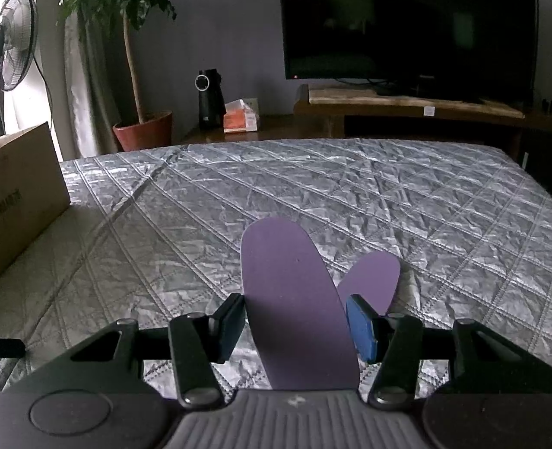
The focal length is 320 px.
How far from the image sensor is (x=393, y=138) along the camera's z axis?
1.018 metres

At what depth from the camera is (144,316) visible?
0.880ft

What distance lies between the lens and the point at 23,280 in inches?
12.65

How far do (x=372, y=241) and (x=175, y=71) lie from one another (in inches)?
56.10

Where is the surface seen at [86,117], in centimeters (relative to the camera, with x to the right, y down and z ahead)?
(-82.1, -45.9, 116.0)

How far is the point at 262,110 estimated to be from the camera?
1.449 m

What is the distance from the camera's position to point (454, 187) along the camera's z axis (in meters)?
0.431

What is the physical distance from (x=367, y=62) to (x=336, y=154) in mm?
716

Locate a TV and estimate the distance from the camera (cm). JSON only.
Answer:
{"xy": [406, 12], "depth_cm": 91.2}

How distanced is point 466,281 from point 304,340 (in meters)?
0.216

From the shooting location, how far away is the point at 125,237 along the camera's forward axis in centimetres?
38.6

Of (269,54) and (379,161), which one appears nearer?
(379,161)

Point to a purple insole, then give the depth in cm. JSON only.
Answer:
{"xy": [294, 301], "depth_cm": 14.6}

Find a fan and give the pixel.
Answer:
(13, 51)

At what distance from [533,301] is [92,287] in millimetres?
451

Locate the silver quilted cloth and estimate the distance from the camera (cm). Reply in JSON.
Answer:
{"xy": [449, 228], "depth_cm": 34.1}

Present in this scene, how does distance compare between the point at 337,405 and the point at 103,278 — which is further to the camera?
the point at 103,278

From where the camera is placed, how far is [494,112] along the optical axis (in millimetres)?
922

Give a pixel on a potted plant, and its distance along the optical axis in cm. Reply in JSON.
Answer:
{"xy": [143, 133], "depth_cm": 112.6}

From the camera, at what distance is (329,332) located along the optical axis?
13.4cm

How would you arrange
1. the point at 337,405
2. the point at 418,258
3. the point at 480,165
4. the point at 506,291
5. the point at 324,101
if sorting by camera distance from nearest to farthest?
the point at 337,405 < the point at 506,291 < the point at 418,258 < the point at 480,165 < the point at 324,101

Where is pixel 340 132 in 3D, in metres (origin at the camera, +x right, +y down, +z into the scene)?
(0.215, -0.312, 1.052)
